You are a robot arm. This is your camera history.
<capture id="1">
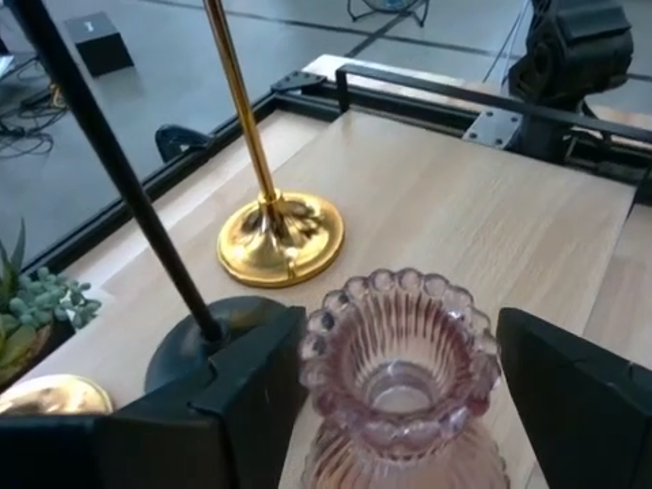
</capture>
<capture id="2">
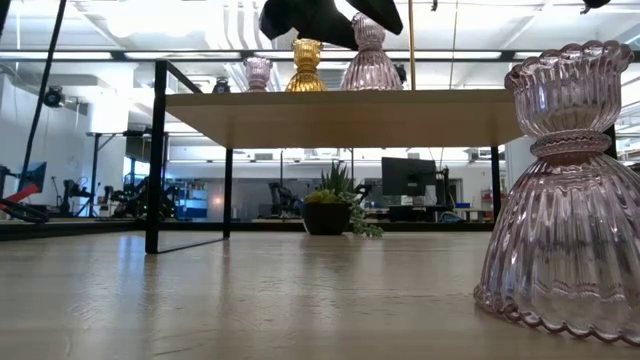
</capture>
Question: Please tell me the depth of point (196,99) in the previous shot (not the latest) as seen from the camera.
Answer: Approximately 2.55 m.

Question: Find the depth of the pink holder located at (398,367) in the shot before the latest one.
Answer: Approximately 0.11 m.

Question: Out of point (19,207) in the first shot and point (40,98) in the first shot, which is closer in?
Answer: Point (19,207) in the first shot.

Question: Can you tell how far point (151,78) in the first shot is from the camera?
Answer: Approximately 2.80 m.

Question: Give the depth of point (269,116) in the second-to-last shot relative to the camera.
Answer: Approximately 0.63 m.

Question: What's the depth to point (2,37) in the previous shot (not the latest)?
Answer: Approximately 2.98 m.

